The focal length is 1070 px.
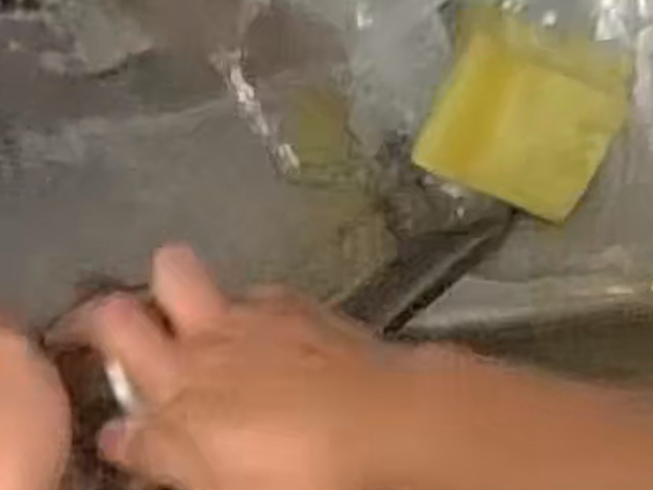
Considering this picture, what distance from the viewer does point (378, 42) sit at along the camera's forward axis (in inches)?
25.41

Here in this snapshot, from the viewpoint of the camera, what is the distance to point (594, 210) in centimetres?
70.0

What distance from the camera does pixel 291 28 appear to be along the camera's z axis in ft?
2.031

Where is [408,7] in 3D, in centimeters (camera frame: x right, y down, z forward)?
(4.9, -14.3, 64.6)

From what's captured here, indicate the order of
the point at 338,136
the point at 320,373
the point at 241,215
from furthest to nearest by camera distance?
the point at 338,136 > the point at 241,215 > the point at 320,373

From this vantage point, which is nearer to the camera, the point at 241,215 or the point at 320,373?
the point at 320,373

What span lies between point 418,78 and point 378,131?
0.040m

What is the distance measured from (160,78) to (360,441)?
234 mm

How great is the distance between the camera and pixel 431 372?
42.7 centimetres

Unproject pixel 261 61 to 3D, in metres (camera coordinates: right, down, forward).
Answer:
(-0.037, -0.104, 0.605)

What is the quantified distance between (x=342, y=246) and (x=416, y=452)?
212mm

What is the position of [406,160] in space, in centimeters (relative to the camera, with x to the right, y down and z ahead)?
(4.8, -5.1, 65.3)

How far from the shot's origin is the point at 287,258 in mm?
589

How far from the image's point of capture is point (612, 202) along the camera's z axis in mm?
696

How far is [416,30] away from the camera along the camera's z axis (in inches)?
25.53

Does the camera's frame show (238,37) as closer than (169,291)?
No

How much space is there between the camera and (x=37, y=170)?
20.03 inches

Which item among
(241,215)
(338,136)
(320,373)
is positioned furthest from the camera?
(338,136)

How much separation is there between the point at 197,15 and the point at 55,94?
0.337 feet

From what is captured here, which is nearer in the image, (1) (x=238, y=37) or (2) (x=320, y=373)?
(2) (x=320, y=373)

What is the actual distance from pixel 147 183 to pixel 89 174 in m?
0.034

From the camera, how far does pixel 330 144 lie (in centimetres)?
63.7

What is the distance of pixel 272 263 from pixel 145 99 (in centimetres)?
11.3
